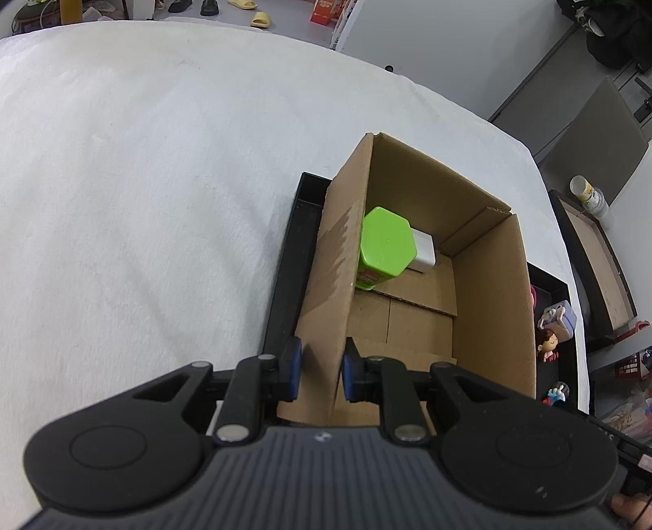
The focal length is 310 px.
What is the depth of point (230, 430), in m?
0.060
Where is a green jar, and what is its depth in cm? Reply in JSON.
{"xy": [385, 249], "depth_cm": 20.3}
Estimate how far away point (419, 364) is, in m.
0.235
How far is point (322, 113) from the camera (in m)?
0.348
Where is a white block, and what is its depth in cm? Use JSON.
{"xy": [424, 249], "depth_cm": 26.0}
